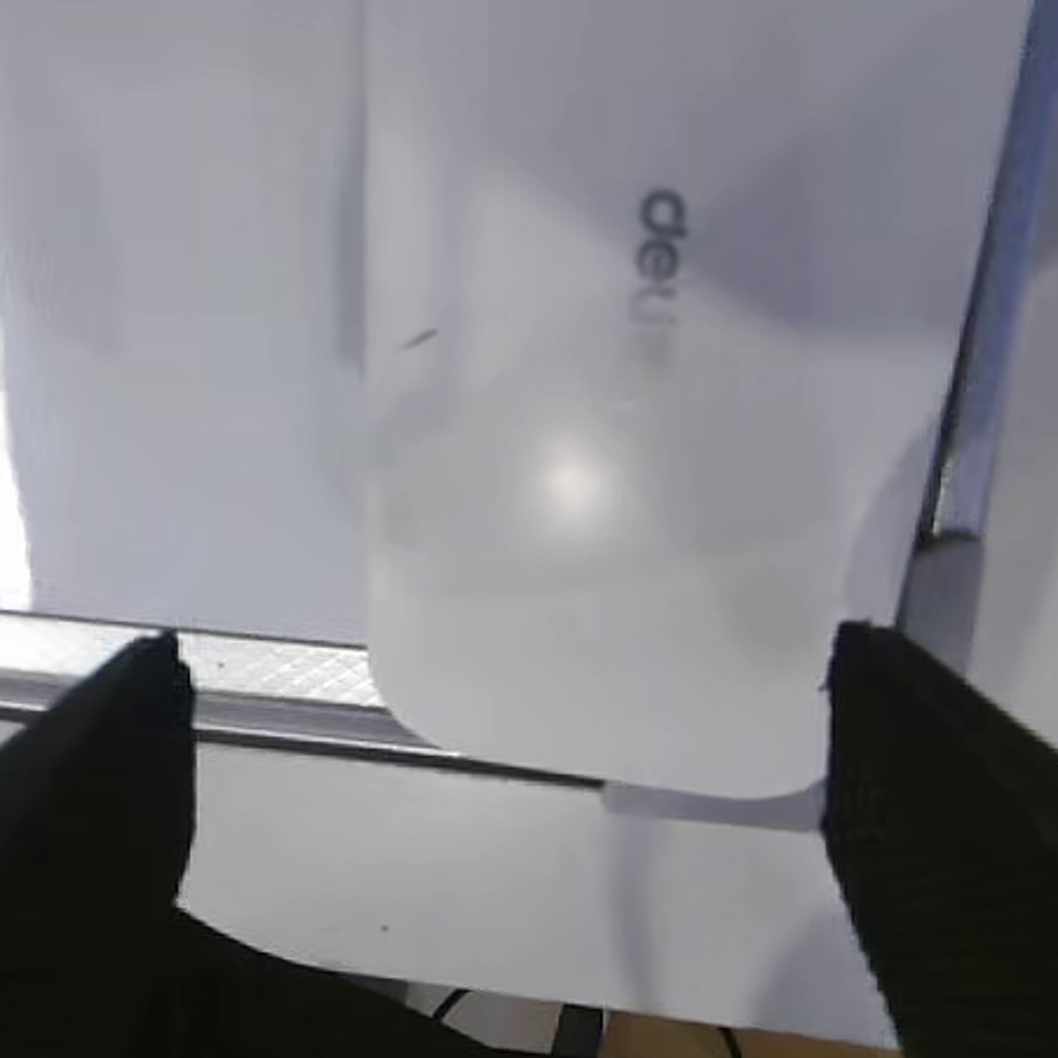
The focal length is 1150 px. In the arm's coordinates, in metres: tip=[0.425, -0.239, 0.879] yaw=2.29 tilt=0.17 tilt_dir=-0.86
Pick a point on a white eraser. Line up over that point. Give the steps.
White eraser: at (660, 362)
Where the gripper would land: (527, 604)
Gap right in the picture: about 0.015 m
Gap up in the picture: about 0.032 m
Picture right, in the arm's axes = (cos(yaw), sin(yaw)) = (cos(2.29), sin(2.29)) = (-0.659, 0.752)
Picture up, in the arm's axes = (-sin(yaw), cos(yaw)) = (-0.752, -0.659)
Move = gap right * picture right + gap up * picture up = 0.015 * (-0.659, 0.752) + 0.032 * (-0.752, -0.659) = (-0.034, -0.010) m
New position = tip + move = (0.425, -0.239) + (-0.034, -0.010) = (0.391, -0.249) m
Distance to move = sqrt((-0.034)^2 + (-0.010)^2) = 0.035 m
Lined up to begin with (within 0.02 m)? 0.035 >= 0.02, so no
